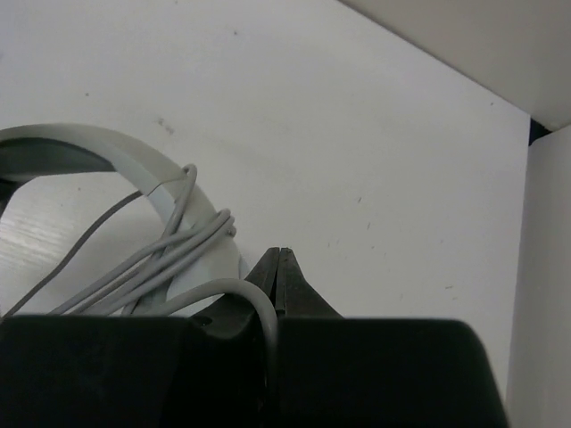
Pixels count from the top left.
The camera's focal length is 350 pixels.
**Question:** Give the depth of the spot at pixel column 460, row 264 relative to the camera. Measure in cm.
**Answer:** Roughly 50.7 cm from the viewpoint.

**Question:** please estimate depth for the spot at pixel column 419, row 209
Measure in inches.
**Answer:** I'd estimate 19.8 in.

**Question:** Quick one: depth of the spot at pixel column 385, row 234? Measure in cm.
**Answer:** Maybe 47.3 cm.

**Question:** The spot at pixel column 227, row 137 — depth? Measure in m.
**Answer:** 0.428 m or so.

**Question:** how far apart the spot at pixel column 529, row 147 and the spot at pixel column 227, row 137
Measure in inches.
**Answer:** Around 23.3 in, point to point.

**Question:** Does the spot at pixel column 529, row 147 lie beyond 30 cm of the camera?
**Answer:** Yes.

